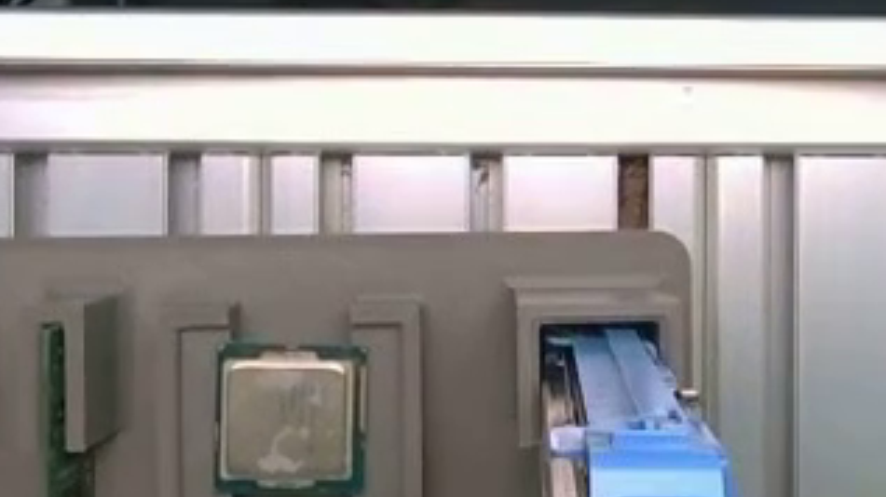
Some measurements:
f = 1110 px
If a laser pointer's dot moved from the disk to the processor chip at (286, 420) on a screen displaying this picture, would it travel left or right? Left
Quick one: tapping the processor chip at (286, 420) to move it nearer the disk. right or left side, as seen in the image? Left
With one ping from a sonar on the camera, would it pick up the echo off the processor chip at (286, 420) after the one off the disk? Yes
Once the photo is flipped left to right, which side of the frame holds the grey holder plate at (115, 294), right or left? Right
